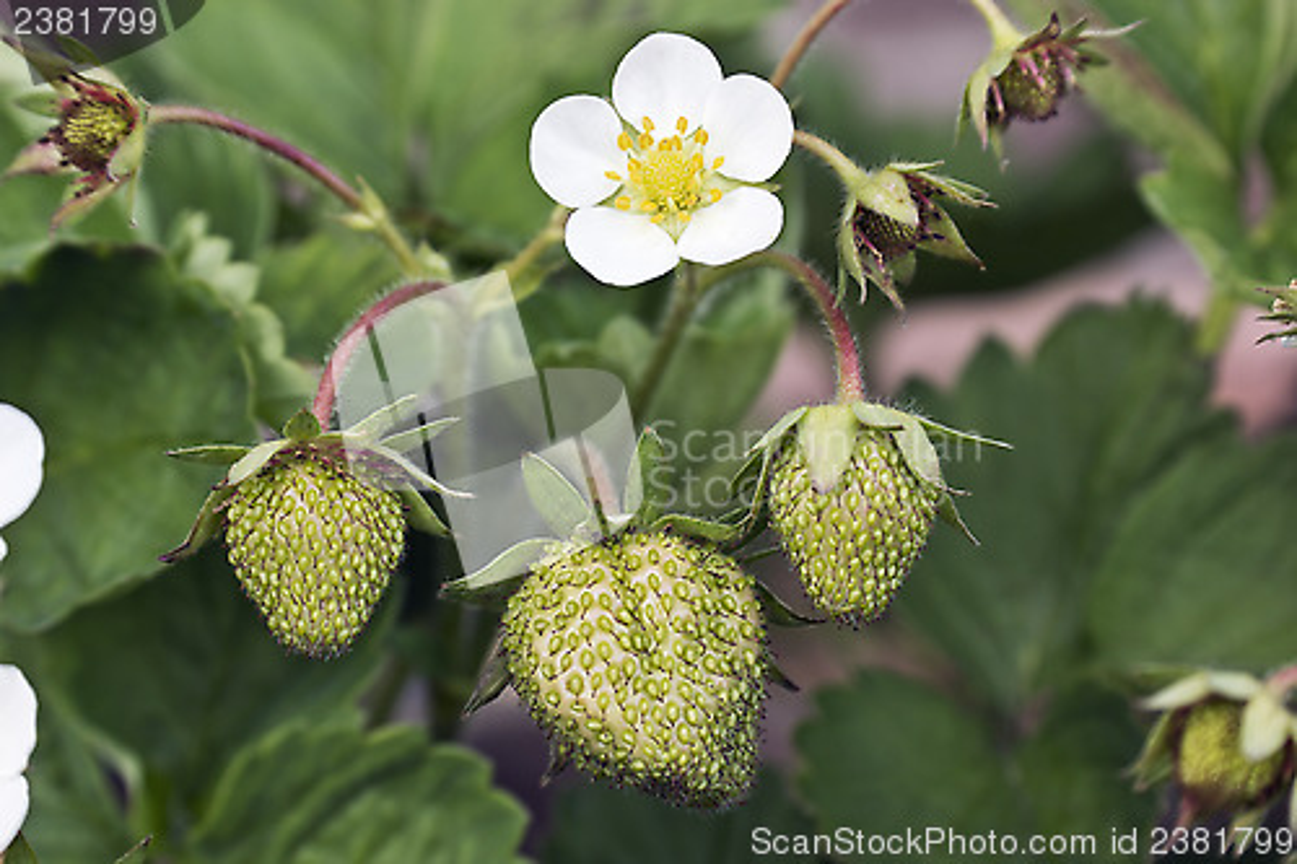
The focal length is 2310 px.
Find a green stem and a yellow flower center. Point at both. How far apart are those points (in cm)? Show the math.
Green stem: at (304, 167), depth ≈ 18.8 cm
Yellow flower center: at (667, 175), depth ≈ 18.6 cm
Offset in the image plane ≈ 3.0 cm
Depth offset = 18.8 - 18.6 = 0.2 cm
Distance = √(offset in the image plane² + depth offset²) = √(3.0² + 0.2²) = 3.0 cm
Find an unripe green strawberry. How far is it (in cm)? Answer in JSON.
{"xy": [644, 665], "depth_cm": 16.9}
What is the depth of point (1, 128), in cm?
22.5
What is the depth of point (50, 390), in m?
0.215
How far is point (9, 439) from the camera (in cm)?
17.8
